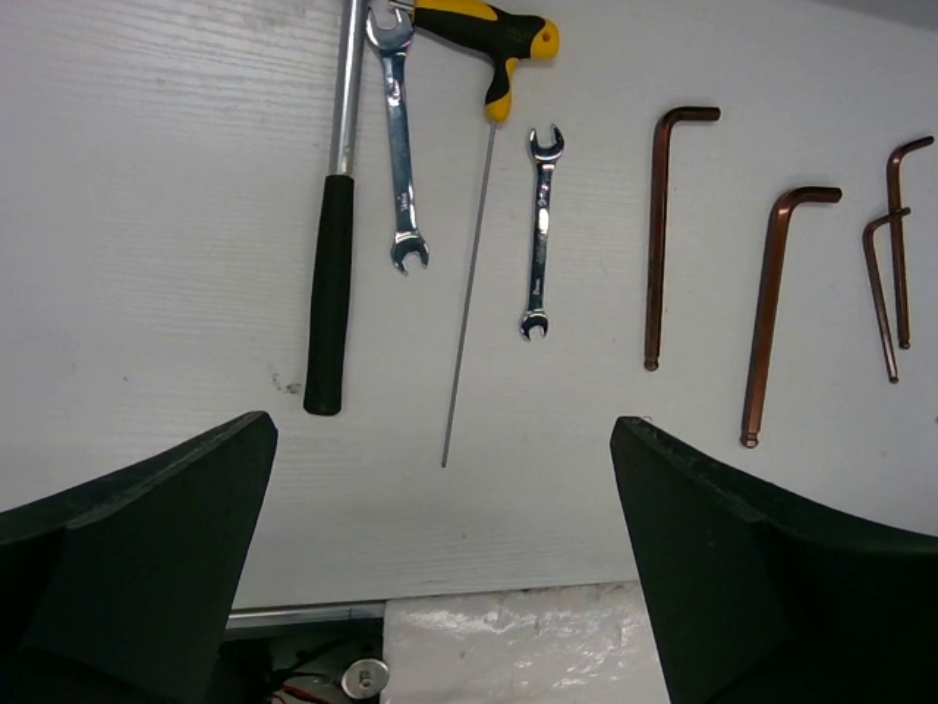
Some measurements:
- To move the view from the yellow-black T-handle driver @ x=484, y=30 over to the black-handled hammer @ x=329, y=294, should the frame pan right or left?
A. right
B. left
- B
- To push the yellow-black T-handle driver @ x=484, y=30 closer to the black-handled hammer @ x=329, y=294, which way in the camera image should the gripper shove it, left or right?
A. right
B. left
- B
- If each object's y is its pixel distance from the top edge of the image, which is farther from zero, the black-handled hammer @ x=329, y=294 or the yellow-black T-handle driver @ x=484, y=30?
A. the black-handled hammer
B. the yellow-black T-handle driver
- A
